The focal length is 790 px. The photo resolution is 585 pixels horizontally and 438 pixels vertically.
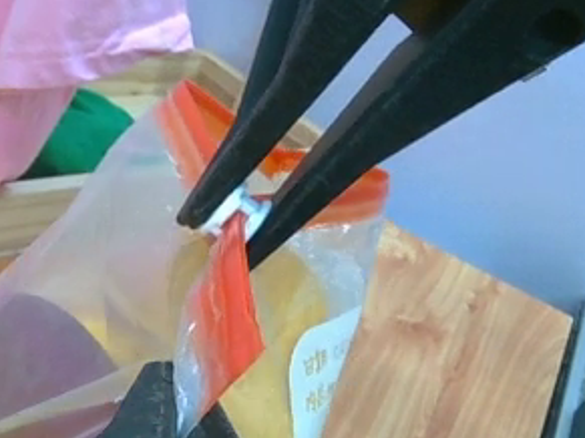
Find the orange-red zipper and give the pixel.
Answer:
[224, 320]

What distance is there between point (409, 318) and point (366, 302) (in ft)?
0.12

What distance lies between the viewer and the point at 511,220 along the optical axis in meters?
0.82

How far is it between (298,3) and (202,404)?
10.9cm

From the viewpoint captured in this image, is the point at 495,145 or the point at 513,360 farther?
the point at 495,145

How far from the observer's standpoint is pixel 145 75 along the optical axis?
2.783 ft

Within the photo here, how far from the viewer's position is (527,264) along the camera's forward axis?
0.83 metres

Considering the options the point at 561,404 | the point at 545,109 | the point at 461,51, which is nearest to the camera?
the point at 461,51

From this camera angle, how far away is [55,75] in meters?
0.38

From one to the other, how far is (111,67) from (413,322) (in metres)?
0.36

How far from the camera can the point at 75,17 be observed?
0.37 metres

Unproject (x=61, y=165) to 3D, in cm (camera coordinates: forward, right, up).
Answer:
(57.7, -17.3, 4.0)

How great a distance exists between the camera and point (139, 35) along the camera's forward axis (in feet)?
1.34

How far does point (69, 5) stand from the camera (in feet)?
1.22

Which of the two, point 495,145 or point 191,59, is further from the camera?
point 191,59

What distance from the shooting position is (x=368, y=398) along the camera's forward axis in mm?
550

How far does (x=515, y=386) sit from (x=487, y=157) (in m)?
0.26

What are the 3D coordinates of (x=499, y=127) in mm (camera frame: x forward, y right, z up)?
(796, 195, 85)
